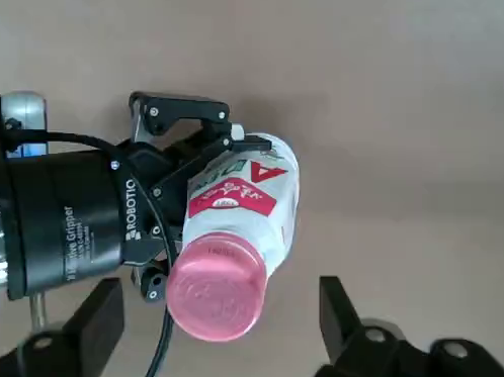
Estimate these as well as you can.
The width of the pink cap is 41 mm.
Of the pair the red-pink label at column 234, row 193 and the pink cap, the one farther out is the red-pink label.
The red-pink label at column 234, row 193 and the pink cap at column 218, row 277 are 56 mm apart.
